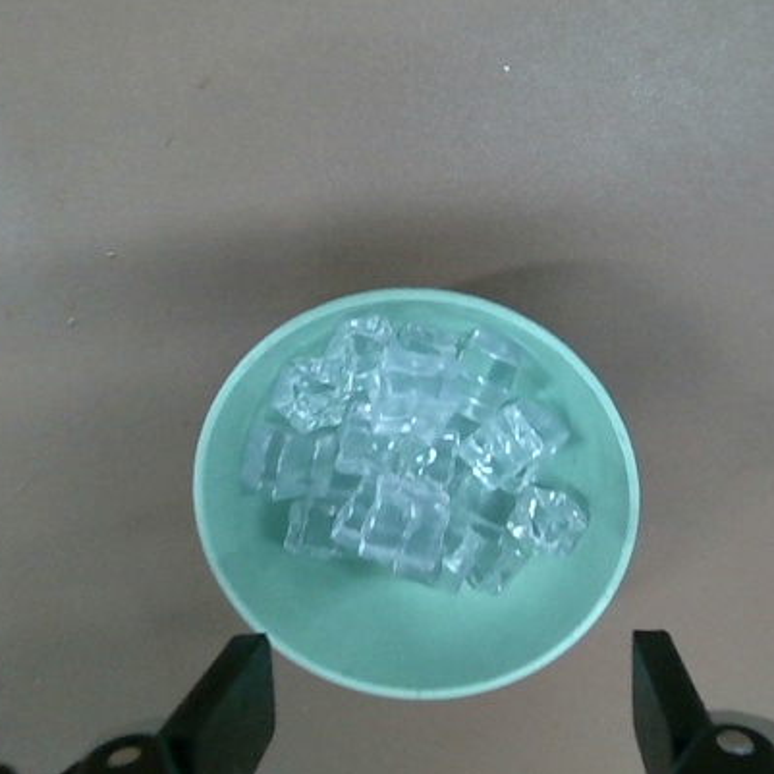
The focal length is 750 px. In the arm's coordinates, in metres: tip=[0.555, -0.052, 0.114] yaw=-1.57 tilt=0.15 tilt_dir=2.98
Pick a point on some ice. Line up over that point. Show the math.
Ice: at (549, 522)
Going straight down, the gripper lands at: (471, 492)
Gap right in the image ≈ 0.026 m
Gap up in the image ≈ -0.012 m
Image right, in the arm's axes = (cos(yaw), sin(yaw)) = (cos(-1.57), sin(-1.57)) = (0.001, -1.000)
Image up, in the arm's axes = (-sin(yaw), cos(yaw)) = (1.000, 0.001)
Move = gap right × image right + gap up × image up = 0.026 × (0.001, -1.000) + (-0.012) × (1.000, 0.001) = (-0.012, -0.026) m
New position = tip + move = (0.555, -0.052) + (-0.012, -0.026) = (0.543, -0.078) m
Distance to move = √((-0.012)² + (-0.026)²) = 0.029 m
Lined up before the move (within 0.02 m)? 0.029 ≥ 0.02, so no
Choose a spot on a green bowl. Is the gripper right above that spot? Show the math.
Green bowl: at (373, 632)
Going straight down, the gripper lands at: (471, 492)
Gap right in the image ≈ -0.035 m
Gap up in the image ≈ -0.050 m
Image right, in the arm's axes = (cos(yaw), sin(yaw)) = (cos(-1.57), sin(-1.57)) = (0.001, -1.000)
Image up, in the arm's axes = (-sin(yaw), cos(yaw)) = (1.000, 0.001)
Move = gap right × image right + gap up × image up = -0.035 × (0.001, -1.000) + (-0.050) × (1.000, 0.001) = (-0.050, 0.035) m
New position = tip + move = (0.555, -0.052) + (-0.050, 0.035) = (0.505, -0.017) m
Distance to move = √((-0.050)² + 0.035²) = 0.061 m
Lined up (within 0.02 m)? 0.061 ≥ 0.02, so no
